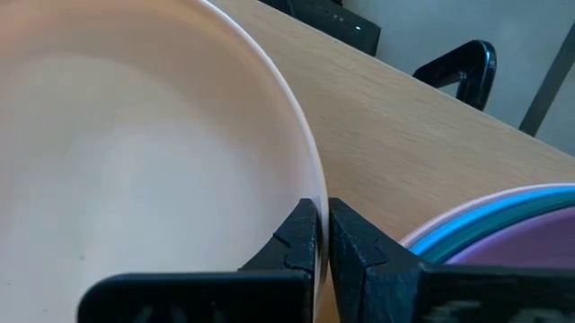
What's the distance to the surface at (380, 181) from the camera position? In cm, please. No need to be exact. 13 cm
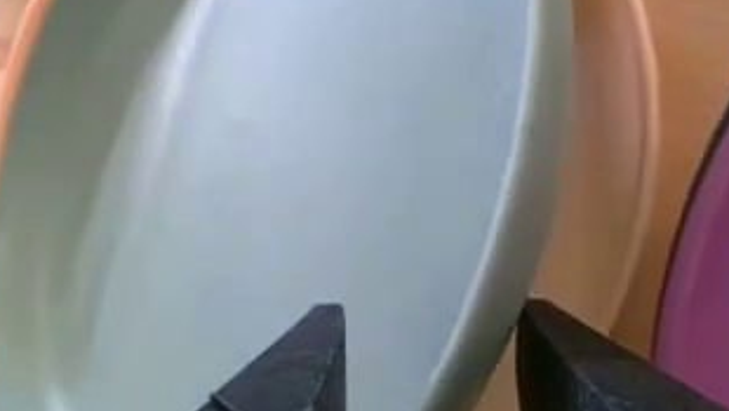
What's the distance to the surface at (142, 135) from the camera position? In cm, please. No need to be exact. 22 cm
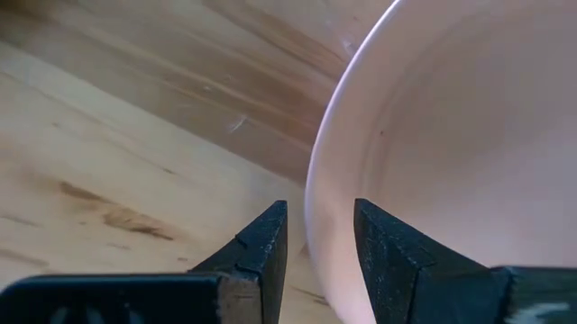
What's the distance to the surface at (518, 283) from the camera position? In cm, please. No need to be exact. 4 cm
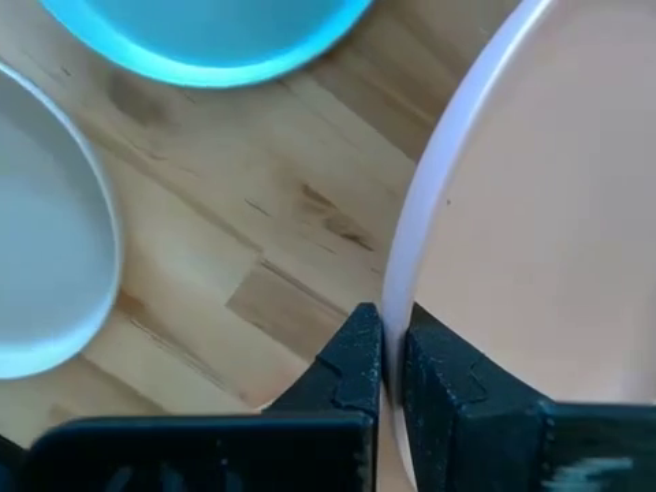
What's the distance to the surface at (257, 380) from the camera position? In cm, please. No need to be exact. 28 cm
